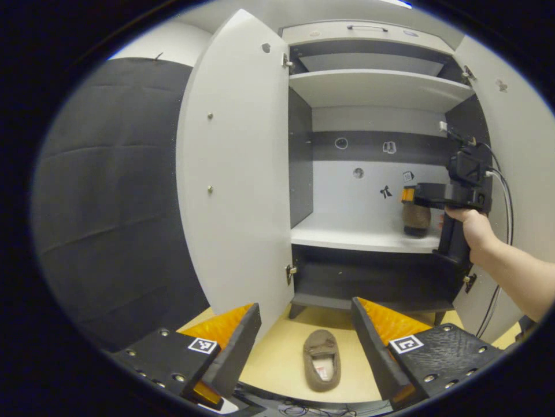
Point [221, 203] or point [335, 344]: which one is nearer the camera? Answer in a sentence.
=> Of point [221, 203] and point [335, 344], nearest the camera position is point [221, 203].
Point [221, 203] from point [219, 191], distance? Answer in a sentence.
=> The segment joining point [221, 203] and point [219, 191] has a length of 0.7 in.
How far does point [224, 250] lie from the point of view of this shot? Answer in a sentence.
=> The distance from the camera to point [224, 250] comes out to 9.1 in.
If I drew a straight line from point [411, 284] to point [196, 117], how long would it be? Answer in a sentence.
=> Point [196, 117] lies at a distance from point [411, 284] of about 25.3 in.
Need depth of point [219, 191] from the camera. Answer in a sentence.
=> The distance from the camera to point [219, 191] comes out to 8.7 in.
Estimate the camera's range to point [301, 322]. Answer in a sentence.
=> Along the camera's viewing axis, point [301, 322] is 17.3 in out.
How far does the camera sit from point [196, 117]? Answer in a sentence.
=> The distance from the camera to point [196, 117] is 6.7 in.
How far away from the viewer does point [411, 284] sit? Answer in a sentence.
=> From the lens, point [411, 284] is about 15.3 in away.
